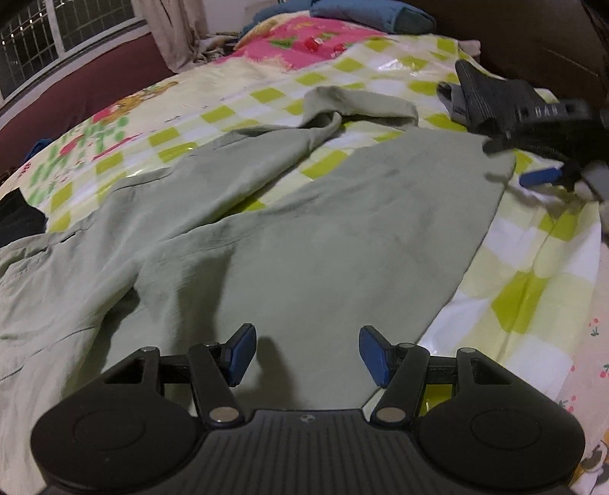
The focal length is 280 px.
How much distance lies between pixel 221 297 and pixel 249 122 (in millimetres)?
341

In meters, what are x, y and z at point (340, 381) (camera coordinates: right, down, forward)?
(0.018, 0.066, 0.149)

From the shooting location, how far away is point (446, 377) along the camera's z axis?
0.09 meters

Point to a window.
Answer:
[45,38]

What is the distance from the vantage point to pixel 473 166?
0.27 meters

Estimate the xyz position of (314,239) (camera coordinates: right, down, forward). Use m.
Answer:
(0.005, -0.017, 0.212)

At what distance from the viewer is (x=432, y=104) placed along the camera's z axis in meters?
0.40

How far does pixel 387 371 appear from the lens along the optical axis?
100mm

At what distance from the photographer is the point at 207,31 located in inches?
59.21

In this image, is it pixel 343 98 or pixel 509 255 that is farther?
pixel 343 98

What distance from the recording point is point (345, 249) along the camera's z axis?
0.665 feet

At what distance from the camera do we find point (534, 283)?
0.16 metres

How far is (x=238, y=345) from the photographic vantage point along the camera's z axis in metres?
0.11

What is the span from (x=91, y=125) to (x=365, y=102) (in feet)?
2.87

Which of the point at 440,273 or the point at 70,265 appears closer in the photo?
the point at 440,273

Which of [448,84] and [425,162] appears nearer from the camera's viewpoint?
[425,162]

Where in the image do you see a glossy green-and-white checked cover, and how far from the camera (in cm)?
(525, 297), 15.9 cm

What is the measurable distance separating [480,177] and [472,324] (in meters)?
0.18

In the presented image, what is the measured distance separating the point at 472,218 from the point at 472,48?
74.8cm
